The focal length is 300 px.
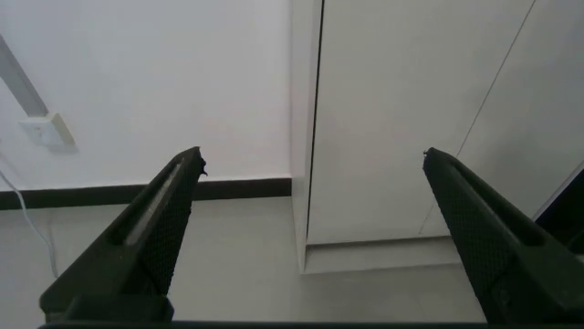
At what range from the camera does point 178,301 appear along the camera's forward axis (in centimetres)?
71.5

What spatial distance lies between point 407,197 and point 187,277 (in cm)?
57.1

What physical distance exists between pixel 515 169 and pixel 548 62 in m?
0.221

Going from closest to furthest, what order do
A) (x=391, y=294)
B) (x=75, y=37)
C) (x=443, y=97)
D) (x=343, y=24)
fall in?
(x=343, y=24), (x=443, y=97), (x=75, y=37), (x=391, y=294)

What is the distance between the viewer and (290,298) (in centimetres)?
72.9

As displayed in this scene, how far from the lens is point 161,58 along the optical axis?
659mm

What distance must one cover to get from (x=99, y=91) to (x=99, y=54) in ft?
0.298

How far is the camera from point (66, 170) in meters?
0.818

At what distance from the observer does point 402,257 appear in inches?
31.43

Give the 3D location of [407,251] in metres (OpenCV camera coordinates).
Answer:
(0.319, 0.229, 0.805)

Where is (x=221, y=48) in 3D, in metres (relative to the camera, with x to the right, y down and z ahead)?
(-0.155, -0.264, 0.658)

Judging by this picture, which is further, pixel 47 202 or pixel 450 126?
pixel 47 202

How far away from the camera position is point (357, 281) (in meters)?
0.764

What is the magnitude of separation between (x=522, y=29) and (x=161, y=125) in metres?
0.747

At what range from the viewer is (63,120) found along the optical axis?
0.725 meters

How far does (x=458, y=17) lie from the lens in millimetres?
377

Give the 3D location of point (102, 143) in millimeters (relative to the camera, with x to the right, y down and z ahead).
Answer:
(-496, -65, 775)

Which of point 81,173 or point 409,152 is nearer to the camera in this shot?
point 409,152

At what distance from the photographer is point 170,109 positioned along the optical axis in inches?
28.87

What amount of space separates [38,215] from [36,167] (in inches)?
6.66

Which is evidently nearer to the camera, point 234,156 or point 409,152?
point 409,152

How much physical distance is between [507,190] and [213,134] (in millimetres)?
698

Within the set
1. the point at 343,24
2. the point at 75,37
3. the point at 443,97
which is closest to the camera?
the point at 343,24
